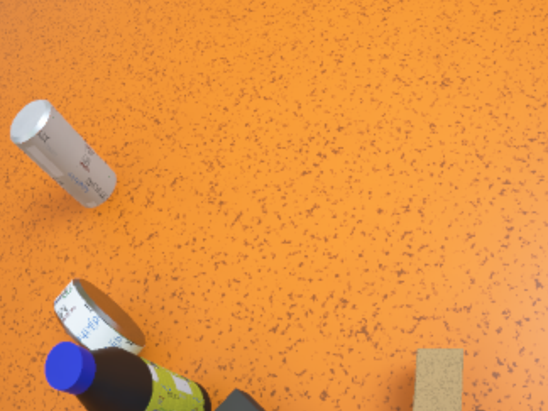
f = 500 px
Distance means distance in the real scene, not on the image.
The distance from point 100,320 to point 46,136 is 7 inches.
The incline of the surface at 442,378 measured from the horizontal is 0°.
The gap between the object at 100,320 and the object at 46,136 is 5 inches.
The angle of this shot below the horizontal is 55°.
